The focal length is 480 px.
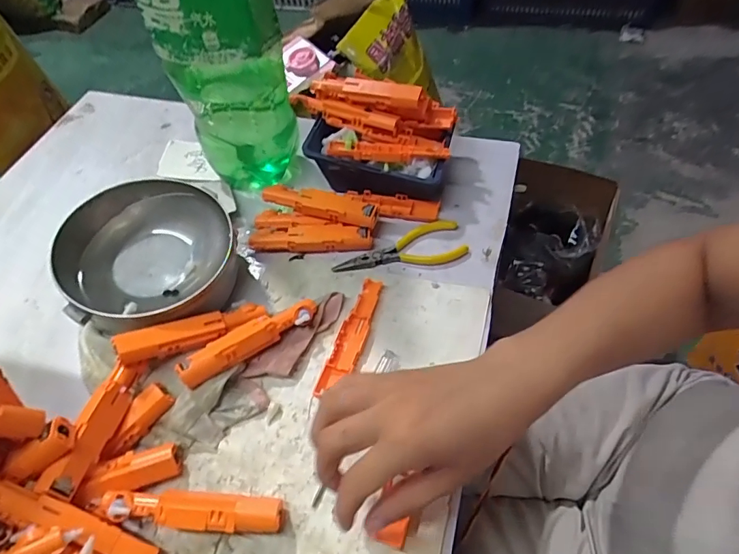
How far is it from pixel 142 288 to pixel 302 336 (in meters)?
0.147

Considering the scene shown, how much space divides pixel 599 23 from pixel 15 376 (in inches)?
73.73

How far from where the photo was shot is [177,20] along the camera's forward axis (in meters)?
0.375

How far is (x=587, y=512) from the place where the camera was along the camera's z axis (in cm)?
42.4

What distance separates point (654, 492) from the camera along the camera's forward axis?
36.6 cm

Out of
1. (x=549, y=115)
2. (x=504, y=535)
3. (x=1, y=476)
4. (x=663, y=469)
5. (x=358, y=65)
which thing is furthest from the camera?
(x=549, y=115)

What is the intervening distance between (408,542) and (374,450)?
0.330ft

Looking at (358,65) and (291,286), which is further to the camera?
(358,65)

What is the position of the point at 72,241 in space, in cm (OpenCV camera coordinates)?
(-24.8, -3.0, 40.2)

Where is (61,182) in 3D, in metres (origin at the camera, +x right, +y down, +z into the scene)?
(-0.360, -0.110, 0.562)

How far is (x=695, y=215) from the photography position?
49.58 inches

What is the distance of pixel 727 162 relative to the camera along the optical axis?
51.30 inches

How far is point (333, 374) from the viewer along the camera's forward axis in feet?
1.284

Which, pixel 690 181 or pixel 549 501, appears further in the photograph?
pixel 690 181

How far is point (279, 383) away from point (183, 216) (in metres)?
0.176

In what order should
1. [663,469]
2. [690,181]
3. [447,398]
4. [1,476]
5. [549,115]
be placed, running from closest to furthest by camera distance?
[447,398] < [1,476] < [663,469] < [690,181] < [549,115]

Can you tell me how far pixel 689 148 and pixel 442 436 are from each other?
147.9cm

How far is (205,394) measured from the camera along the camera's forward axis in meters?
0.373

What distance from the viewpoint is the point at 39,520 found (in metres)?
0.293

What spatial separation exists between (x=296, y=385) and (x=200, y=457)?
89 millimetres

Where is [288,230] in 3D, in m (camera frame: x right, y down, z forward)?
(-0.080, -0.045, 0.472)

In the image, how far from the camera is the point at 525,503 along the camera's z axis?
0.444 metres
